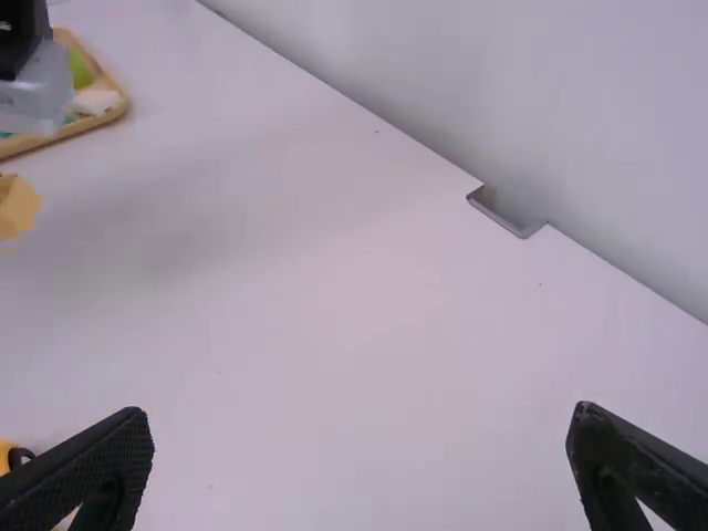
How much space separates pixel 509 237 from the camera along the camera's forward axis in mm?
347

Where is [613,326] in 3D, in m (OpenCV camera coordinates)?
(0.175, 0.038, 0.293)

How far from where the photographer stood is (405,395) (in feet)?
0.865

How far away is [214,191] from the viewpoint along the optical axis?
1.259 feet

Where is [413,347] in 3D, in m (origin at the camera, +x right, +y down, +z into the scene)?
(0.038, 0.051, 0.284)

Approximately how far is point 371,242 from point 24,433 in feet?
0.833

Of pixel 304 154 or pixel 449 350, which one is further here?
pixel 304 154

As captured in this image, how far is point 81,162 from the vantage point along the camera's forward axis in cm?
41.4

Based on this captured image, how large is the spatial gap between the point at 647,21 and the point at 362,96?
300 mm

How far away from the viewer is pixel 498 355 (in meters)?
0.280

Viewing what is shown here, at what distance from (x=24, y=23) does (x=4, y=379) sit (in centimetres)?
21.1

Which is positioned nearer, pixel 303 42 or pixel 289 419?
pixel 289 419

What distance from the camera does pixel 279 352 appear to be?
283mm

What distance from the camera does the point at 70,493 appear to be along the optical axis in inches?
2.75

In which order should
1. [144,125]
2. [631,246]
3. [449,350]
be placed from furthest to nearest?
[144,125] → [631,246] → [449,350]

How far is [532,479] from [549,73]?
0.275 metres

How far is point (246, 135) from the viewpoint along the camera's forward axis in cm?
43.8
